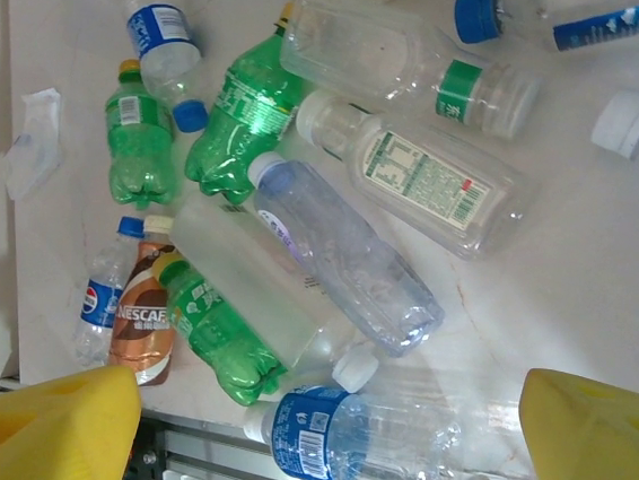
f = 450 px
**Figure out whether pixel column 569, row 252 or the brown Nescafe bottle at column 147, row 322 is nearer the camera.**
pixel column 569, row 252

**Work out how far pixel column 162, row 383 is from the camera's viewpoint.**
43.3 centimetres

**which is nearer, pixel column 6, row 8 or the small Pepsi bottle at column 101, row 303**
the small Pepsi bottle at column 101, row 303

**Which is closer: pixel column 384, row 416, pixel column 636, row 80?**
pixel column 636, row 80

**What is the true 3D distance from the small Pepsi bottle at column 101, row 303 to the brown Nescafe bottle at column 147, row 322?**
6.7 centimetres

**Find the depth of pixel column 403, row 425.**
32.0 centimetres

**Under 45 centimetres from the camera, pixel column 304, row 99? Reply YES or NO.**
YES

**I want to know how far pixel column 162, row 383 is from pixel column 403, row 425.**
24.2 centimetres

